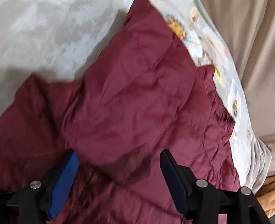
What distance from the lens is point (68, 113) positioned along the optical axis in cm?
10.8

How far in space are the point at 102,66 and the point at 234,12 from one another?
490 millimetres

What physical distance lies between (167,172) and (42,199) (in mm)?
77

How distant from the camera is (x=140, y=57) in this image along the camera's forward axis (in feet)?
0.52

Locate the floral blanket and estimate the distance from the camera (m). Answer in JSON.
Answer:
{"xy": [14, 18], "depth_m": 0.099}

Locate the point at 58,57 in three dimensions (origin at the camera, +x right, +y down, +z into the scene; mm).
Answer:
(-72, -50, 129)

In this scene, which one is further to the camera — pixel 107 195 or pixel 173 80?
pixel 173 80

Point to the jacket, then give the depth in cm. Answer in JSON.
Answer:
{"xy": [134, 107], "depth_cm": 14.9}

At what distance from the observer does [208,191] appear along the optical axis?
0.07m

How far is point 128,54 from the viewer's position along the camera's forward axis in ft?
0.48

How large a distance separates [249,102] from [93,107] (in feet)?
2.31

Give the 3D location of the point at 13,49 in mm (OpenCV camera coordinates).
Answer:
(-103, -54, 99)

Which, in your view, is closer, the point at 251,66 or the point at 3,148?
the point at 3,148

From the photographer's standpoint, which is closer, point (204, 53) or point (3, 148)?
point (3, 148)

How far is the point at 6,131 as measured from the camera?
0.07 metres

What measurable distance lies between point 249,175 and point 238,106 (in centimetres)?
35.0

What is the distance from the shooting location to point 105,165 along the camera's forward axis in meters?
0.13

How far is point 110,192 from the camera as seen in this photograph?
0.408ft

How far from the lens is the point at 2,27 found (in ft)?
0.30
